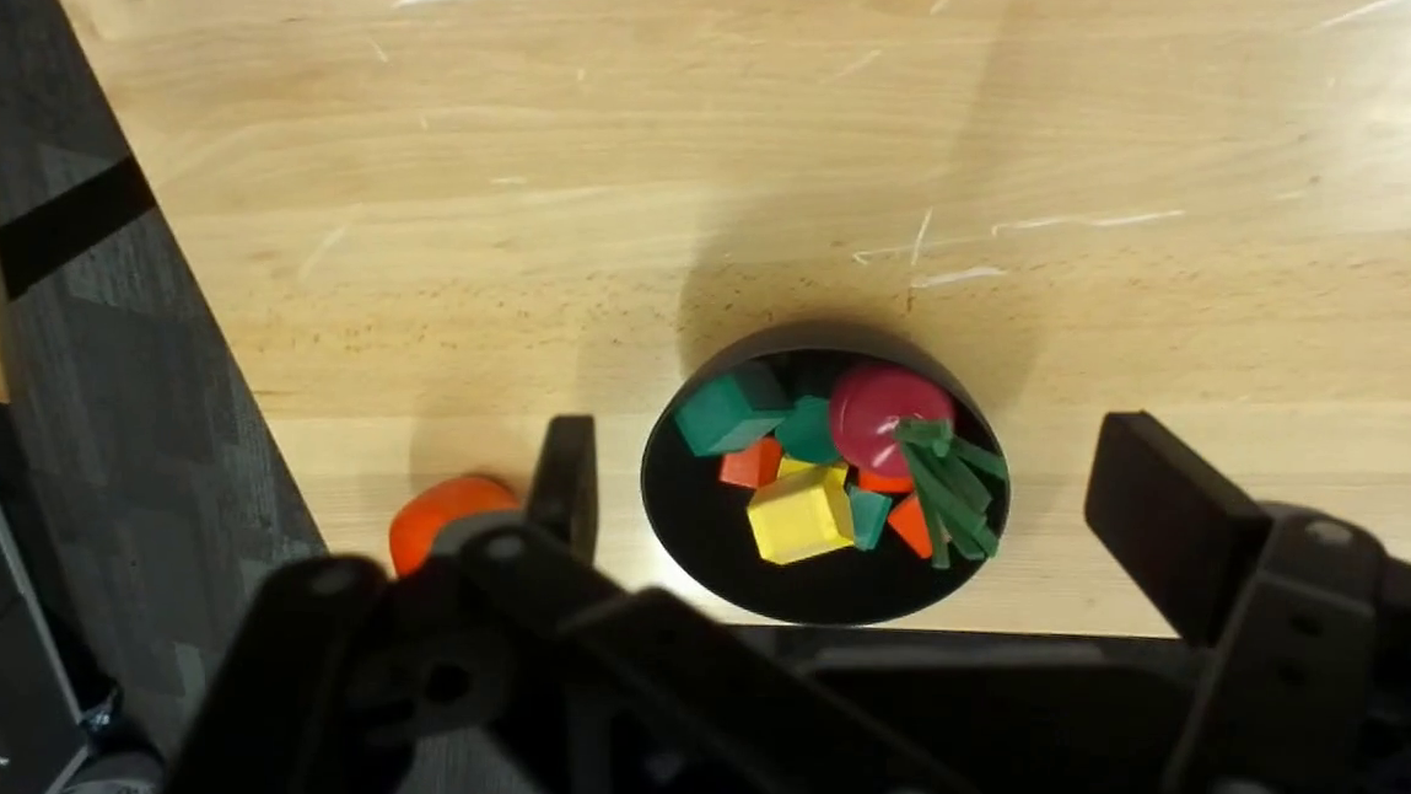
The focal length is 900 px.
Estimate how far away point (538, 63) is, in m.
0.39
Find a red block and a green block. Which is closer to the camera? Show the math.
Red block: pixel (748, 468), depth ≈ 45.1 cm
Green block: pixel (731, 413), depth ≈ 39.8 cm
Comparison: 39.8 < 45.1
Closer: green block
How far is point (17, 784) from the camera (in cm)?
206.5
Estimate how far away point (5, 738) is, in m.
2.00
